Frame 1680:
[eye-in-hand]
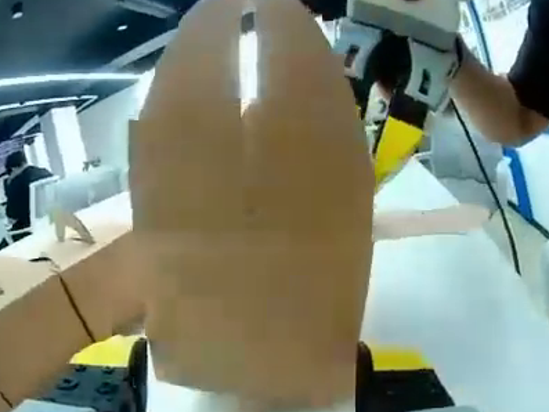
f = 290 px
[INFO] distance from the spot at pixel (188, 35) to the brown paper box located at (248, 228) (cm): 6.8
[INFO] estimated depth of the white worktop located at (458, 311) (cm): 17.9
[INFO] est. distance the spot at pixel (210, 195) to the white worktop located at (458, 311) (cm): 20.2
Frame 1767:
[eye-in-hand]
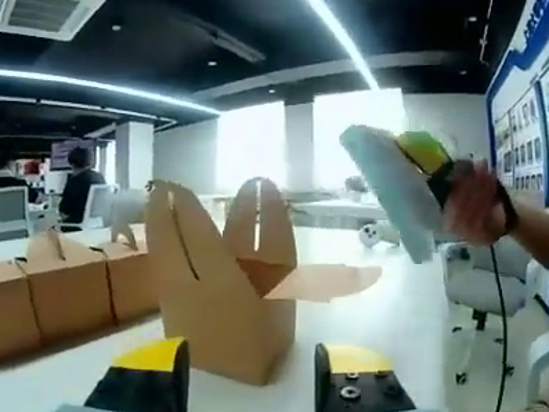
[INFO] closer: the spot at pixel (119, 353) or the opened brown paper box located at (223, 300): opened brown paper box located at (223, 300)
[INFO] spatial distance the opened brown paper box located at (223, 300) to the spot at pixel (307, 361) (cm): 11.4
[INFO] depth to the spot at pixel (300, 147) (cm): 481.7
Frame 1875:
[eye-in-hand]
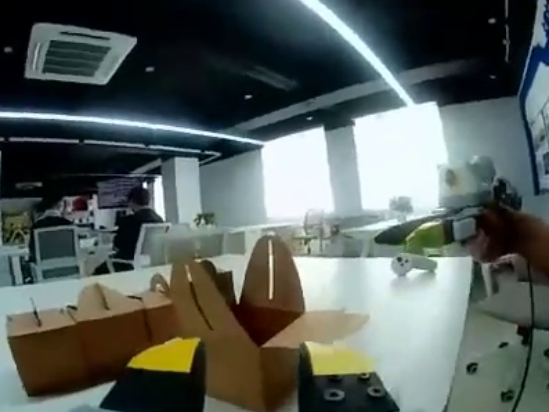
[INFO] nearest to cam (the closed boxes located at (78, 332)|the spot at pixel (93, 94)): closed boxes located at (78, 332)
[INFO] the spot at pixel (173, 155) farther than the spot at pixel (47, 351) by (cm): 530.5
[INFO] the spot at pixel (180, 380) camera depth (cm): 7.7
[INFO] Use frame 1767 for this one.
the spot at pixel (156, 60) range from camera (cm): 323.0
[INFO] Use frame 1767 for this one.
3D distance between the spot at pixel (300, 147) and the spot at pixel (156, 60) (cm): 266.6
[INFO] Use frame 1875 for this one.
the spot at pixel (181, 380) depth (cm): 7.8
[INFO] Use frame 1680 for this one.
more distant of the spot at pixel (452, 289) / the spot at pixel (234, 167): spot at pixel (452, 289)
